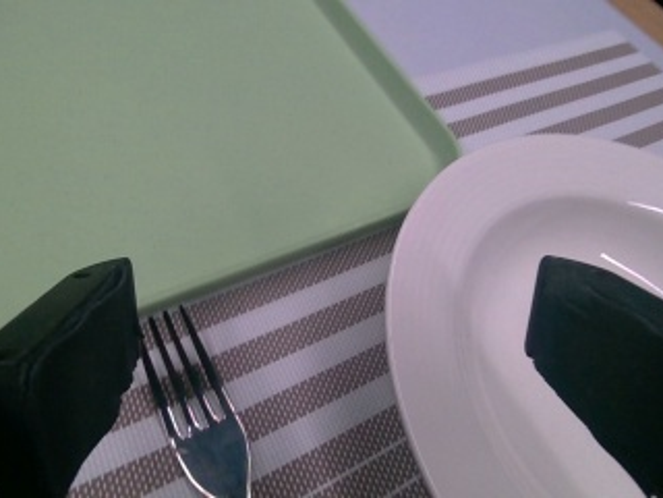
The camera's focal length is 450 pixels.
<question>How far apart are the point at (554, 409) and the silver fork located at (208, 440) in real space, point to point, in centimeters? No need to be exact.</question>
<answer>13</answer>
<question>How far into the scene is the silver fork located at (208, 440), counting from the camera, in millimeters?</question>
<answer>150</answer>
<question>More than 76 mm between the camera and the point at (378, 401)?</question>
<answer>Yes</answer>
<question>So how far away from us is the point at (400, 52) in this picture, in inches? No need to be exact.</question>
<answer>11</answer>
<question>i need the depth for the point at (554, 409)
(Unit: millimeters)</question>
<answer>183</answer>
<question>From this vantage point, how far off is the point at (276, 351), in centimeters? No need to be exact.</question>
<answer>17</answer>
